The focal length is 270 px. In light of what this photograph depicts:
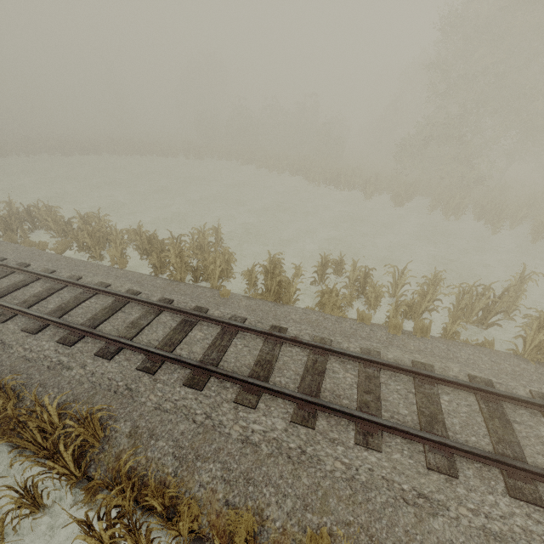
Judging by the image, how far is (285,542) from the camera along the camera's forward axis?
414 cm

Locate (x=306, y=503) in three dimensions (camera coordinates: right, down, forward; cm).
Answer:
(55, 372, 436)

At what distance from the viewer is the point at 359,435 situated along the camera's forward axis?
511cm

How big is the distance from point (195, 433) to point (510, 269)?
607 inches

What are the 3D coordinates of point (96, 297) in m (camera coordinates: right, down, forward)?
(-5.49, 0.81, 8.50)

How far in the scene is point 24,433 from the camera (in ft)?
15.6

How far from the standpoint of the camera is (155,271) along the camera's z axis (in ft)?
35.4

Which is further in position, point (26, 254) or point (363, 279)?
point (26, 254)

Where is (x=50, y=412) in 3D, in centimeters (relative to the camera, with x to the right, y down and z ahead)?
(-412, 262, 506)

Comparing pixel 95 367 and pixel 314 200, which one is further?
pixel 314 200

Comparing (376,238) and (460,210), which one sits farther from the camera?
(460,210)

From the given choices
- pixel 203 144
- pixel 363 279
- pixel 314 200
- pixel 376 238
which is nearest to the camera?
pixel 363 279

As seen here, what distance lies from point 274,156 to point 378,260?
2230cm

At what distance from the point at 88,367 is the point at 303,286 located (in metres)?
7.77

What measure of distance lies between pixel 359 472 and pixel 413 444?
121cm

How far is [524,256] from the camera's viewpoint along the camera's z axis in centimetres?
1415

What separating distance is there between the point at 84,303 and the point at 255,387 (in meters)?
6.00

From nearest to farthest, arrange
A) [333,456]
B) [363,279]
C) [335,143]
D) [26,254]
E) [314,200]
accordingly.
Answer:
[333,456]
[363,279]
[26,254]
[314,200]
[335,143]

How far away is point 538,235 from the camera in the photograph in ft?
48.6

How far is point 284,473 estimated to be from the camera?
472 centimetres

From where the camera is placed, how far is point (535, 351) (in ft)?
23.7
